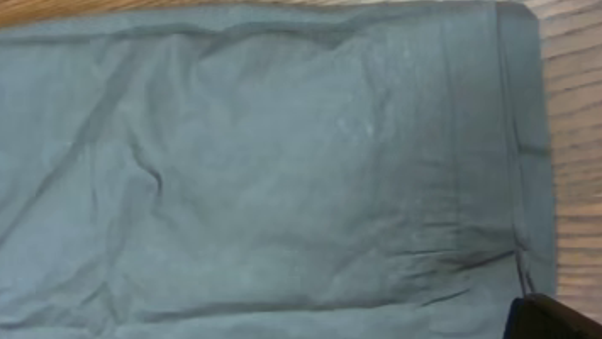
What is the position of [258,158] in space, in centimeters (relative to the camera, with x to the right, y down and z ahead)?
(-2.7, -0.7, 34.7)

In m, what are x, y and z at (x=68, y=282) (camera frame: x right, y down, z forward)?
(-0.170, 0.083, 0.396)

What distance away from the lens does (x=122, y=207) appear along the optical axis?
14.80 inches

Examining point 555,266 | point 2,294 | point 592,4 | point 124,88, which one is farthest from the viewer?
point 2,294

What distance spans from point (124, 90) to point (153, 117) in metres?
0.028

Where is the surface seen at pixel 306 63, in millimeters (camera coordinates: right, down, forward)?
(3, -64, 329)

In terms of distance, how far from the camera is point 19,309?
41.3 cm

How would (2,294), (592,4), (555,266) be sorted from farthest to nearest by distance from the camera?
(2,294)
(555,266)
(592,4)

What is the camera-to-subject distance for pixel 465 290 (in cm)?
32.8

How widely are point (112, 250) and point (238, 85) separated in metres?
0.149

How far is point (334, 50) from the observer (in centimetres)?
32.6

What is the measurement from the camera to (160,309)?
37.8 centimetres

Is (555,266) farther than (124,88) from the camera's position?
No

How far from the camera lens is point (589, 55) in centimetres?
30.3

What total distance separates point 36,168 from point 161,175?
0.337ft

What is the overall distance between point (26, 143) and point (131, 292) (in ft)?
0.439

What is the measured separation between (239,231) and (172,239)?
5.0 cm

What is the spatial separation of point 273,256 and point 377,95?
119 millimetres

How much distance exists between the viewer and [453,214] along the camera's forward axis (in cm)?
33.1

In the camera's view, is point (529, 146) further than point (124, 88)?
No

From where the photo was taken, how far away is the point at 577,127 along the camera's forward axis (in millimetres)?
311

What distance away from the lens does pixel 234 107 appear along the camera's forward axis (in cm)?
34.4
